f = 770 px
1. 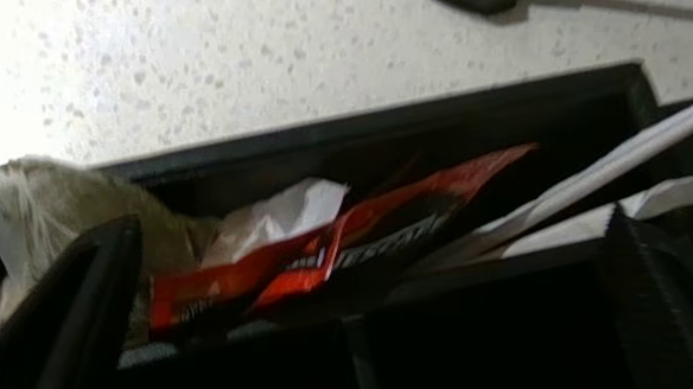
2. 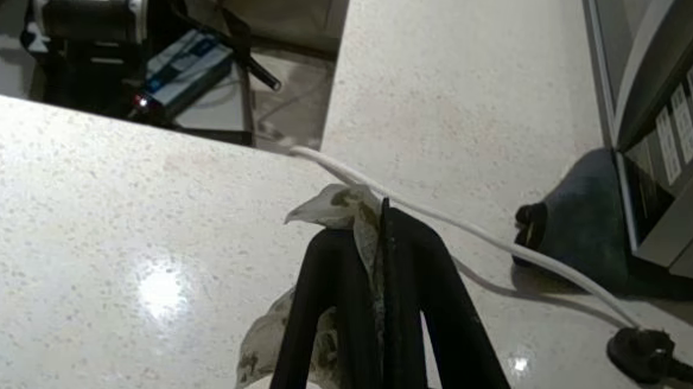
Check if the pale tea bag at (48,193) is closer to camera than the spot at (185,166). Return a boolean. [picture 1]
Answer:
true
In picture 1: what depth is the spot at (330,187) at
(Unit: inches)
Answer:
6.5 in
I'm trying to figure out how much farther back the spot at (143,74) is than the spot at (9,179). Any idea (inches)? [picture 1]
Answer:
5.8 in
